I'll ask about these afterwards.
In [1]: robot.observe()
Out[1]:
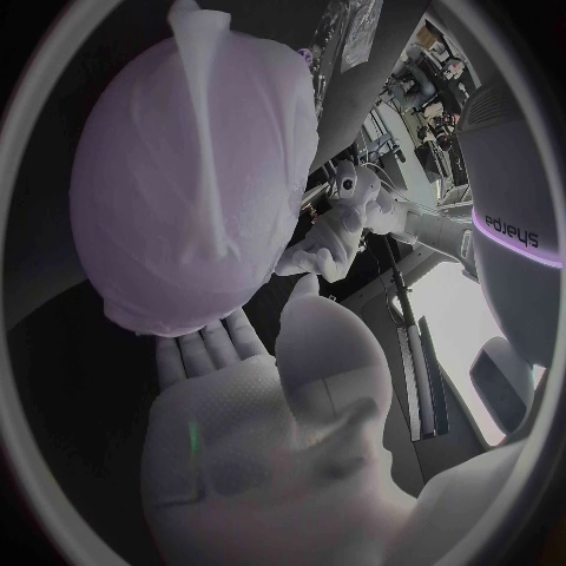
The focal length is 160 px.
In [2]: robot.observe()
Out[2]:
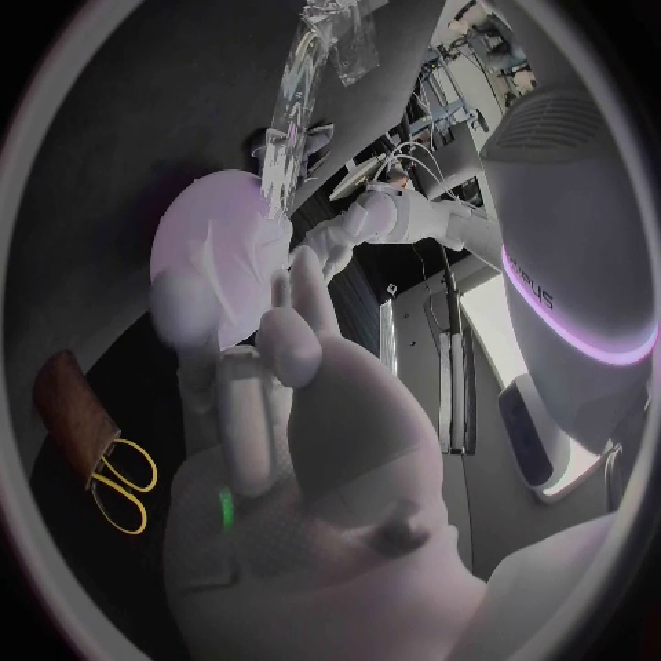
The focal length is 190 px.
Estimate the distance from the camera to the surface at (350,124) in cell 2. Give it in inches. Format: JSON {"answer_in": 11.8}
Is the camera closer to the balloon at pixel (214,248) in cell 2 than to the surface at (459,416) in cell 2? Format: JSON {"answer": true}
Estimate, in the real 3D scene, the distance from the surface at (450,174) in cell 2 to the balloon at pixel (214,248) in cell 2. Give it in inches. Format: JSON {"answer_in": 59.4}
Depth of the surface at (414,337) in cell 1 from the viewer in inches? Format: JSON {"answer_in": 17.5}
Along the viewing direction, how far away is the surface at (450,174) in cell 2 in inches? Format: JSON {"answer_in": 37.3}
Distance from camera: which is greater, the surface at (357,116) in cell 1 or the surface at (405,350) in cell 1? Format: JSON {"answer": "surface at (405,350) in cell 1"}
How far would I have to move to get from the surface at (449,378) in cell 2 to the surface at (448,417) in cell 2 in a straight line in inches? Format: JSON {"answer_in": 4.3}
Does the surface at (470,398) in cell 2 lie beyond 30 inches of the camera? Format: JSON {"answer": false}
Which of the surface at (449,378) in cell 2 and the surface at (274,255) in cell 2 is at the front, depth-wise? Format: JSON {"answer": "surface at (274,255) in cell 2"}
